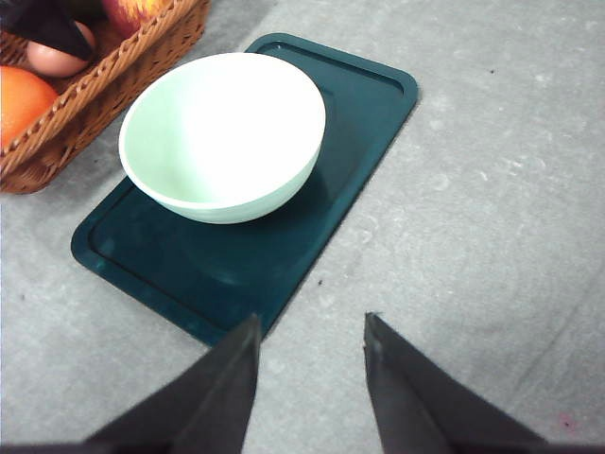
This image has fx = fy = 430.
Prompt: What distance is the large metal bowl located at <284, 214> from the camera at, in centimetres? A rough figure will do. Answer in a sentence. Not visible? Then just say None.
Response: None

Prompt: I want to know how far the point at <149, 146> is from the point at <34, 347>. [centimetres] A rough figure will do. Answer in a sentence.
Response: The distance from the point at <149, 146> to the point at <34, 347> is 15 cm.

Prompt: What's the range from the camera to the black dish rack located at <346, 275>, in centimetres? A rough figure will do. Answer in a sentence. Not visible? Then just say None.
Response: None

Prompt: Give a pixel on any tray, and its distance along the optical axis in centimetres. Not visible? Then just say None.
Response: <359, 105>, 36 cm

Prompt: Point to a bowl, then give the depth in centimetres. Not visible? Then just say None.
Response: <224, 135>, 33 cm

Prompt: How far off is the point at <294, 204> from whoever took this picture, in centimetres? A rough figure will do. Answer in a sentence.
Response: The estimated depth of the point at <294, 204> from the camera is 31 cm.

